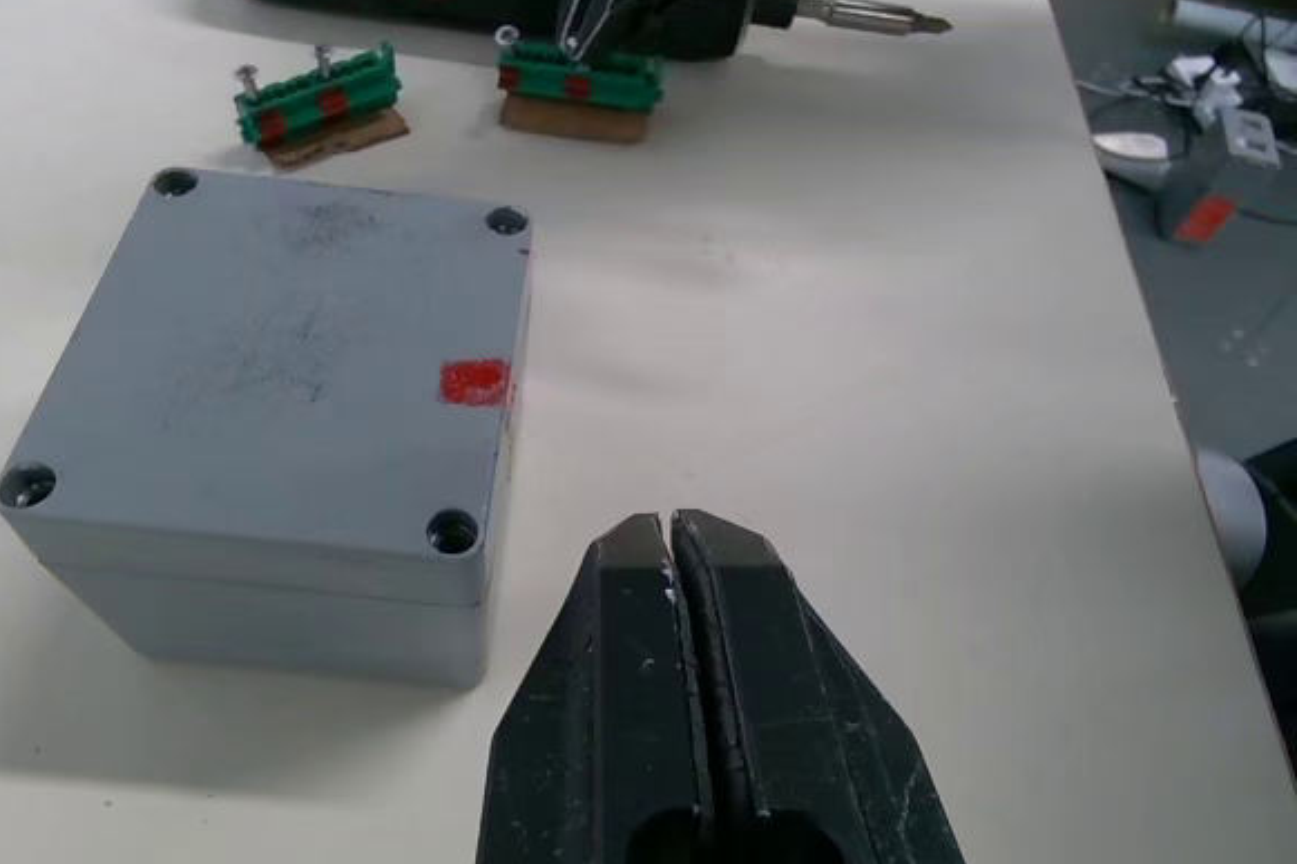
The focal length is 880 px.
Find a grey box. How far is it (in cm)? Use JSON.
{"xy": [257, 467], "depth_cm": 12.9}
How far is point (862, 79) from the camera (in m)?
0.305
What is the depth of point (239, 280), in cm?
14.9
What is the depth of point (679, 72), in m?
0.294
